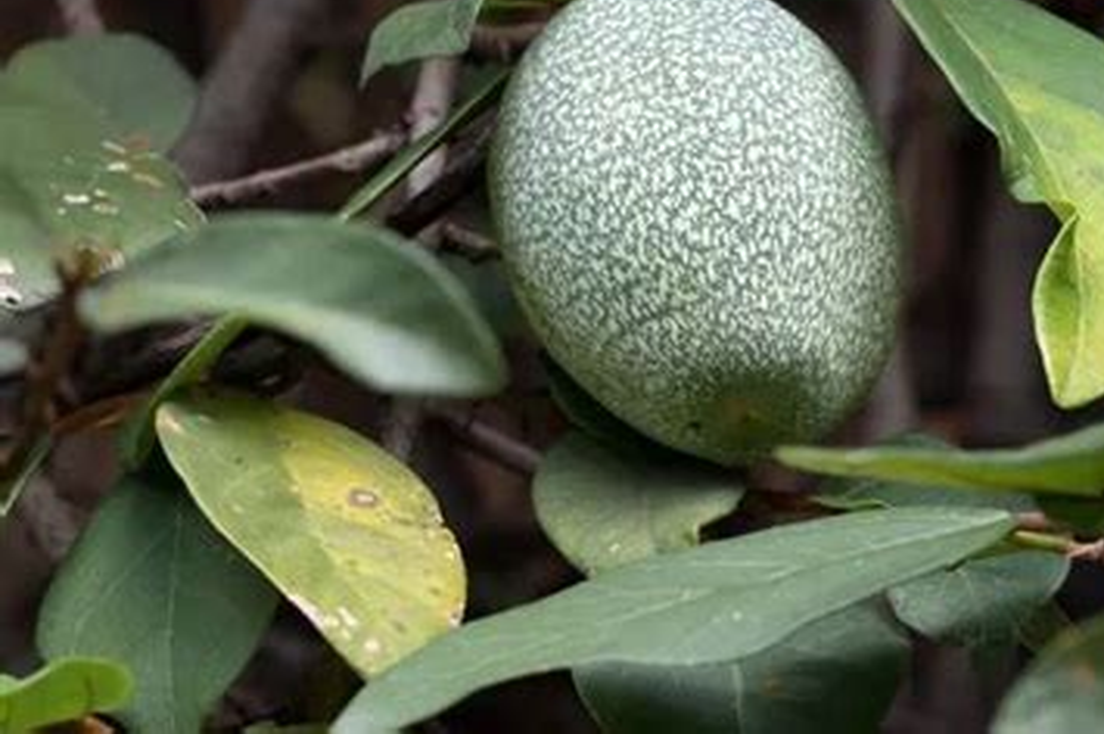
How broad is the yellowing leaf located at (321, 520)? -> 0.022 m
Straight-line distance, the green fruit located at (701, 219) to the green leaf located at (1062, 169)? -> 0.047 m
How far off is the yellowing leaf located at (321, 520) from whoever took this picture? -> 0.506 m
